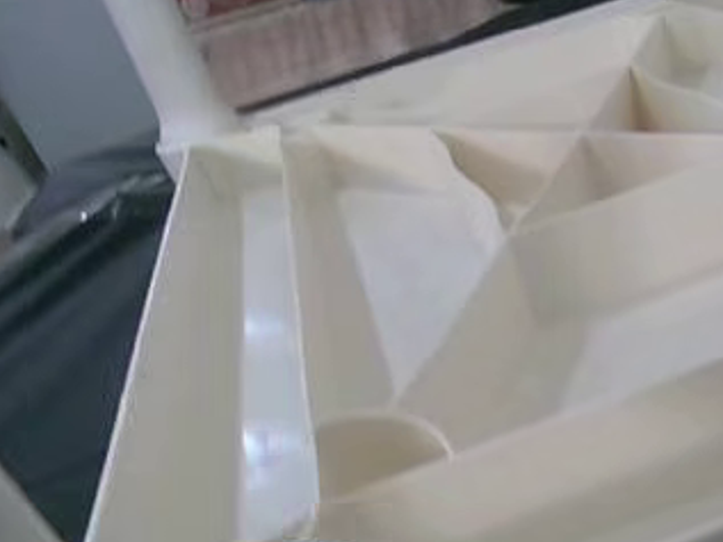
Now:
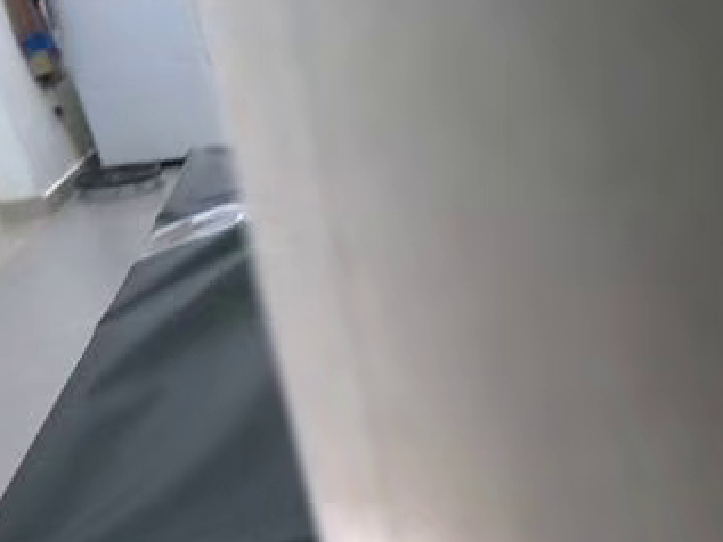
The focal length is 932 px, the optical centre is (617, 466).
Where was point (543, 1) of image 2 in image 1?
out of view
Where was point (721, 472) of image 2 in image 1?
out of view
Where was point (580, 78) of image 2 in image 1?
out of view
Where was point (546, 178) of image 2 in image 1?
out of view
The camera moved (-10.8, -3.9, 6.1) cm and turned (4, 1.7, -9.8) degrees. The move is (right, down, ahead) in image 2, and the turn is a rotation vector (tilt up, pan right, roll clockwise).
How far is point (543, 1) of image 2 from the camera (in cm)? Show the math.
Same point in image 1: out of view, so can't triangulate
Depth: about 3.9 cm
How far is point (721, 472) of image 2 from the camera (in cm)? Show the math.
Same point in image 1: out of view, so can't triangulate
Depth: about 4.6 cm
